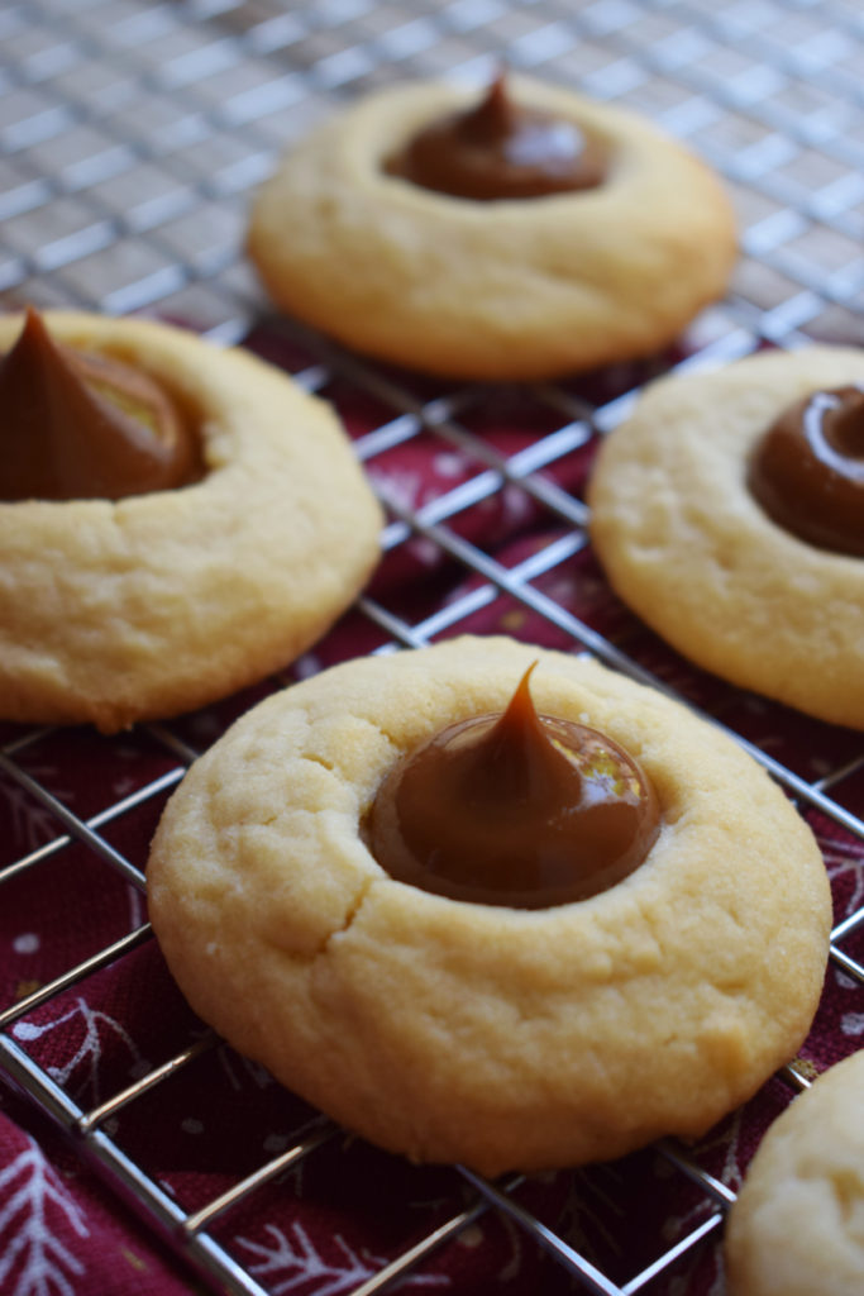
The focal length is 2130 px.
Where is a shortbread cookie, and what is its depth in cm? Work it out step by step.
Pixel: (480, 970)
Edge pixels: (153, 861), (816, 990)
Apparent size = sqrt((816 - 153)^2 + (990 - 861)^2) = 675 px
True size ≈ 5.3 cm
Depth = focal length * true size / apparent size = 2130 * 5.3 / 675 = 16.7 cm
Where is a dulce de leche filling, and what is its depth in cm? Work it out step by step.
Pixel: (515, 811)
Edge pixels: (367, 819), (657, 804)
Apparent size = sqrt((657 - 367)^2 + (819 - 804)^2) = 290 px
True size ≈ 2.3 cm
Depth = focal length * true size / apparent size = 2130 * 2.3 / 290 = 16.9 cm
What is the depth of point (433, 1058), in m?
0.161
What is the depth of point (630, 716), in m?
0.184
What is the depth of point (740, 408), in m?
0.222
